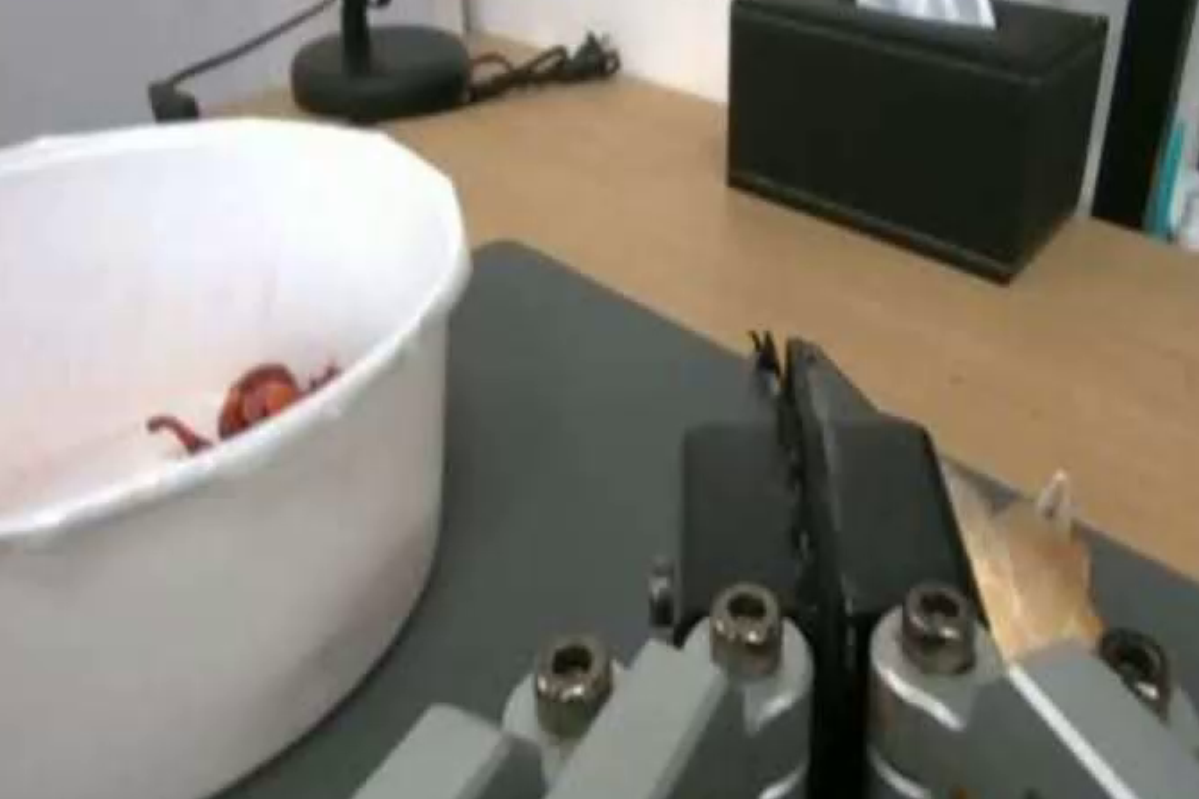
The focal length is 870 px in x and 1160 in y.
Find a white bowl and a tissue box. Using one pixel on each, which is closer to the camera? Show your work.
White bowl: pixel (104, 619), depth ~ 19.6 cm
Tissue box: pixel (939, 136), depth ~ 48.9 cm
Depths: 19.6 < 48.9
Closer to the camera: white bowl
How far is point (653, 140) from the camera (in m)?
0.665
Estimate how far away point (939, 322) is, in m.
0.466
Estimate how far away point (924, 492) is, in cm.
11.3
